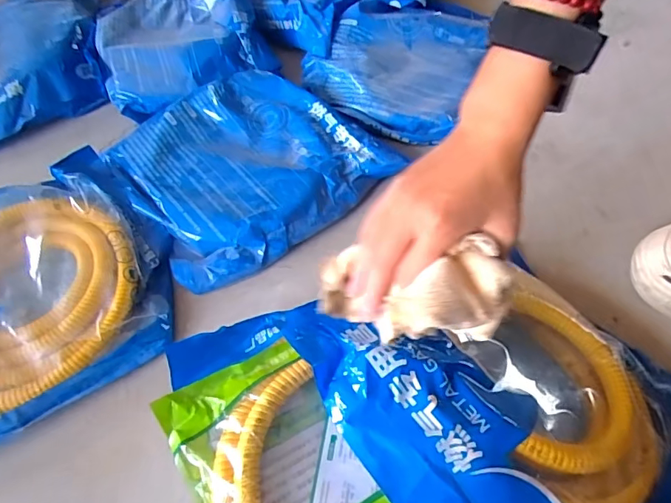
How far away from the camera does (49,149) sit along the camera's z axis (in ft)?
1.998

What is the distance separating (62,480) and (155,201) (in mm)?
271

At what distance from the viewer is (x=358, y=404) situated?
1.050 ft

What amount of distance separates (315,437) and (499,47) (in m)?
0.296

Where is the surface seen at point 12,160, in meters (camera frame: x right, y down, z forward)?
(-0.400, -0.112, 0.603)

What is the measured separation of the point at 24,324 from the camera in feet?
1.463

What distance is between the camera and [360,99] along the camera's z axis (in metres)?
0.592

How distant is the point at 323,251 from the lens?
52.8cm

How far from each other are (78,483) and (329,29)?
0.571 m

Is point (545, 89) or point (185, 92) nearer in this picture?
point (545, 89)

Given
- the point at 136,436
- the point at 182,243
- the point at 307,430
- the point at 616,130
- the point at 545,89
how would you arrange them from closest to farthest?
the point at 545,89 → the point at 307,430 → the point at 136,436 → the point at 182,243 → the point at 616,130

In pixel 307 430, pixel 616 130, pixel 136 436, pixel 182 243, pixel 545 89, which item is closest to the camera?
pixel 545 89

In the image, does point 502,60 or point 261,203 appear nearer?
point 502,60

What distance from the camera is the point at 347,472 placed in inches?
14.04

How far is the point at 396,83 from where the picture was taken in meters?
0.604

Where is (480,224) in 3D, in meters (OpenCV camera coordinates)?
(0.088, -0.016, 0.297)

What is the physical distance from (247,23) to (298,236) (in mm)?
321

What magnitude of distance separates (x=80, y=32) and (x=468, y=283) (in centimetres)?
63.8

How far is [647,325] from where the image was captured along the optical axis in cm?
47.1

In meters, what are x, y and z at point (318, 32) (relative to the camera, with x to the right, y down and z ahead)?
(-0.023, -0.285, 0.636)

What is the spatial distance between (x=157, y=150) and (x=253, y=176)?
0.377 ft

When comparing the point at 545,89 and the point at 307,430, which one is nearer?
the point at 545,89

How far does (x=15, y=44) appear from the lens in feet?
2.118
